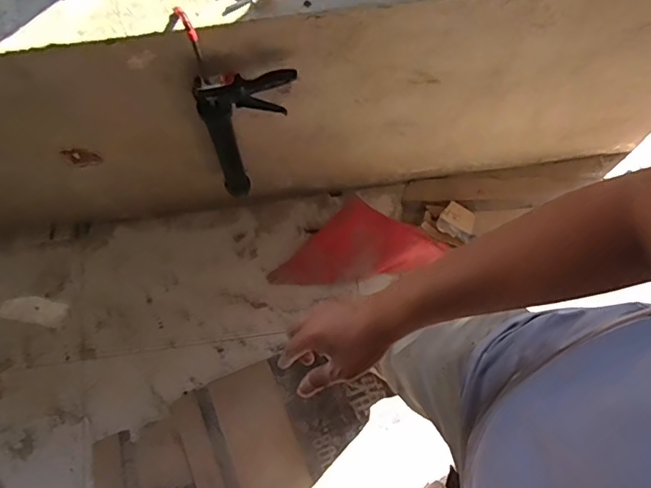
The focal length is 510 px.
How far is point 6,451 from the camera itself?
58.63 inches

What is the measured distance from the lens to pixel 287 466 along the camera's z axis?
1384mm

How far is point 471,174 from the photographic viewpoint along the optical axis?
1.565 metres

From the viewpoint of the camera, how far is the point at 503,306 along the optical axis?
1.466 feet

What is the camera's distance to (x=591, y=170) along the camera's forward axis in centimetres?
153.3

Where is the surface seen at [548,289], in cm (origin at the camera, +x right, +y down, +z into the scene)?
(19.1, 3.9, 42.2)

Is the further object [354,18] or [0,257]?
[0,257]

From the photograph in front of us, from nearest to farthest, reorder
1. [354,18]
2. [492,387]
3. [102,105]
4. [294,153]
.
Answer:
[492,387] < [354,18] < [102,105] < [294,153]

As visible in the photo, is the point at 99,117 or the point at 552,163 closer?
the point at 99,117

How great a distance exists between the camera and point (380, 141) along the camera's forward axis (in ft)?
4.361

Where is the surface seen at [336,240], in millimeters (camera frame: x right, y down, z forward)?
(39, -10, 1548)

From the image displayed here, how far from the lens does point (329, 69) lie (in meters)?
1.031

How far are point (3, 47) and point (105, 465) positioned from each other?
42.03 inches

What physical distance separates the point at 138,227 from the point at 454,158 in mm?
957

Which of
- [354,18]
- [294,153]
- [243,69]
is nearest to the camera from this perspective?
[354,18]

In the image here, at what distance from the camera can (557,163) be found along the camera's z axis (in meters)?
1.544

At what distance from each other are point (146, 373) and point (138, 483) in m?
0.289

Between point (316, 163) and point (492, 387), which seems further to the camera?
point (316, 163)

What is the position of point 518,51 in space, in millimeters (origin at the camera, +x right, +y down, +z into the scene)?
(394, -389, 1028)

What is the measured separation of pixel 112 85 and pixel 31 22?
0.184 meters

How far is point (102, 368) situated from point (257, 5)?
111.1cm

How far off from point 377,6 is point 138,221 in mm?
1034

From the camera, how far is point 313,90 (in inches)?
42.71
